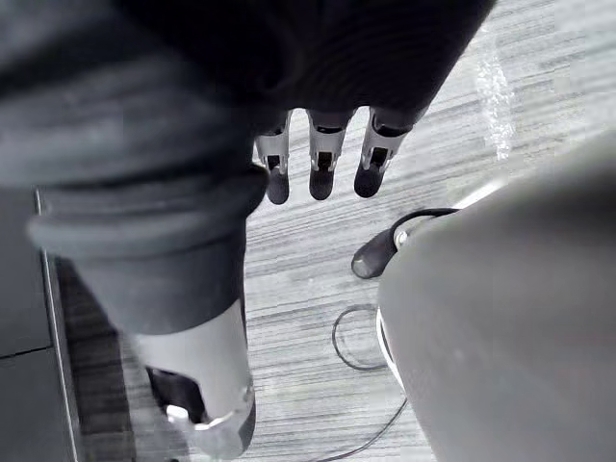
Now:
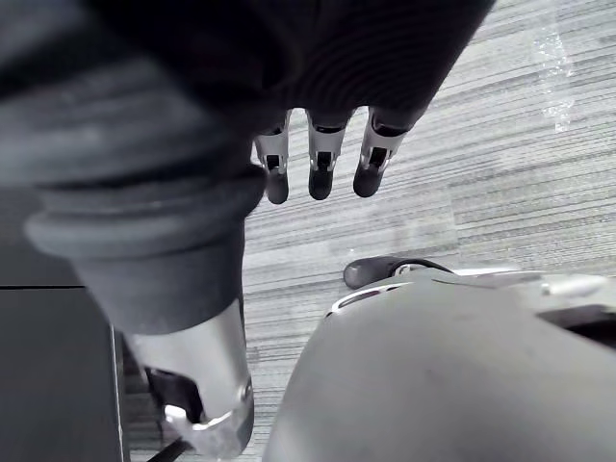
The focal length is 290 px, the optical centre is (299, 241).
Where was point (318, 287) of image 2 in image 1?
[281, 317]
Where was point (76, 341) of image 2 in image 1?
[29, 404]
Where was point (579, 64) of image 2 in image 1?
[519, 91]
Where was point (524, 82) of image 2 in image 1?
[466, 110]
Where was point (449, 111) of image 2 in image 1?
hidden
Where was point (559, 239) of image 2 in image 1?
hidden
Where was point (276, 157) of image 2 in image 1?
on the gripper
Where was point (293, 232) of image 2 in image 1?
[254, 263]
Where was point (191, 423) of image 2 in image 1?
on the gripper
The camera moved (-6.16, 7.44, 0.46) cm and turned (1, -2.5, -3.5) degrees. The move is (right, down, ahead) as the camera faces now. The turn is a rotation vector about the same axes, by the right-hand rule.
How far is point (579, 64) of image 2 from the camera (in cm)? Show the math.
Match in image 1: (519, 91)
Lens distortion: too large to triangulate
Estimated depth ≈ 49.1 cm
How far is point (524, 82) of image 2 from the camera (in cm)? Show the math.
Match in image 1: (466, 110)
Lens distortion: small
Corrected for the turn = (466, 110) rotated by (-1, 2.5, 3.5) degrees = (490, 124)
Shift in y = 124 − 82 = 42 px
Pixels from centre = 124 − 241 = -117 px
Depth = (focal length × move down − pixels from centre × move ahead) / shift = (290 × 7.44 − (-117) × 0.46) / 42 = (2157.6 − (-53.82)) / 42 = 2211.42 / 42 = 52.7 cm
